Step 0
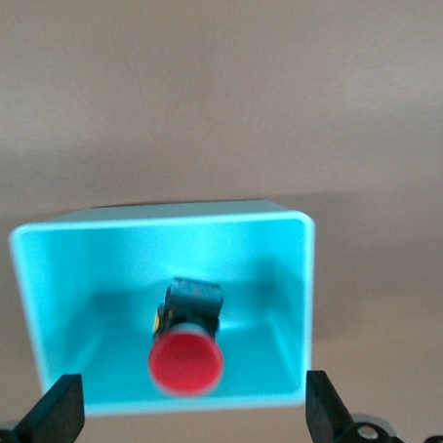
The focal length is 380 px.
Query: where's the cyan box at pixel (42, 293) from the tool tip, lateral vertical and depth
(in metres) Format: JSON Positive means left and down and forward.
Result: {"left_m": 0.085, "down_m": -0.030, "forward_m": 0.040}
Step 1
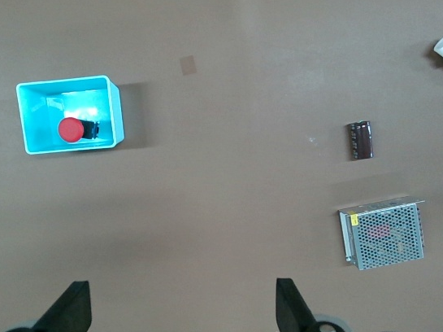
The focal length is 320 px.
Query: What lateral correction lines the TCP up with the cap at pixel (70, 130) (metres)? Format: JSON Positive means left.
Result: {"left_m": 0.193}
